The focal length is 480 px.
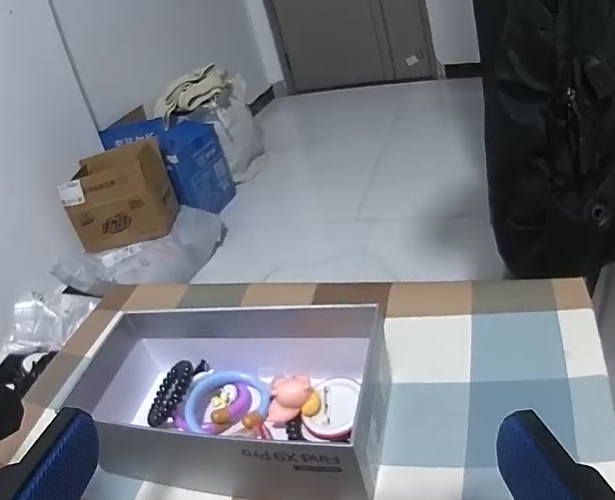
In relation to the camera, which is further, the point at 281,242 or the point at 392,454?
the point at 281,242

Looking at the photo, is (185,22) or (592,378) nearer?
(592,378)

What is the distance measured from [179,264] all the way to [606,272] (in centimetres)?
98.3

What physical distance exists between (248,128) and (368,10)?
3.652 feet

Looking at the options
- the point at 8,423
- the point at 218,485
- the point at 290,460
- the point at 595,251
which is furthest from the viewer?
the point at 595,251

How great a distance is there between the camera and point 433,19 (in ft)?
7.206

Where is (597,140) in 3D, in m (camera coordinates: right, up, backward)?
(0.274, 0.107, -0.385)

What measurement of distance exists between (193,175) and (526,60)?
45.88 inches

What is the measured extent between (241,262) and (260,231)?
0.487ft

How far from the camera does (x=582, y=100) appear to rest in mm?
371

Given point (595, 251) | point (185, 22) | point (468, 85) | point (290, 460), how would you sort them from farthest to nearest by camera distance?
point (468, 85)
point (185, 22)
point (595, 251)
point (290, 460)

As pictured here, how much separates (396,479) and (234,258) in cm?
109.9

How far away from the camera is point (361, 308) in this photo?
27.1cm

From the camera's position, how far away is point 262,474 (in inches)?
8.75

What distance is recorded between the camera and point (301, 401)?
27.0 centimetres

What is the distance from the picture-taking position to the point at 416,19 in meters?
2.218

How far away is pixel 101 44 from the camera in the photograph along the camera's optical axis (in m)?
1.379

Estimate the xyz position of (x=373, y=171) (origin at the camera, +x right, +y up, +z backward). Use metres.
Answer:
(0.219, 0.262, -1.570)

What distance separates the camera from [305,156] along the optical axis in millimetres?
1802

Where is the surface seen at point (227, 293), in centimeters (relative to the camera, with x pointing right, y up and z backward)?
(-7.2, -3.9, -42.7)

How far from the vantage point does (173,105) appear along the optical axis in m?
1.485

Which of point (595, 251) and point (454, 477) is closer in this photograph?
point (454, 477)

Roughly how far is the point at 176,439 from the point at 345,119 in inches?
78.31
